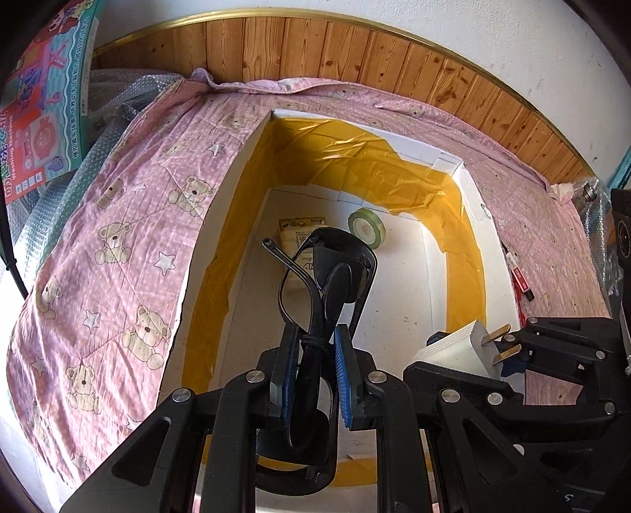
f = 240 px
> Which one is deeper in the image, pixel (475, 196) or pixel (506, 214)?
pixel (506, 214)
> Which one is deeper in the image, pixel (501, 146) or pixel (393, 264)?
pixel (501, 146)
> Which one is deeper in the image, pixel (124, 283) or pixel (126, 160)?
pixel (126, 160)
> Pixel (475, 196) is how far from pixel (124, 283)?
0.395 metres
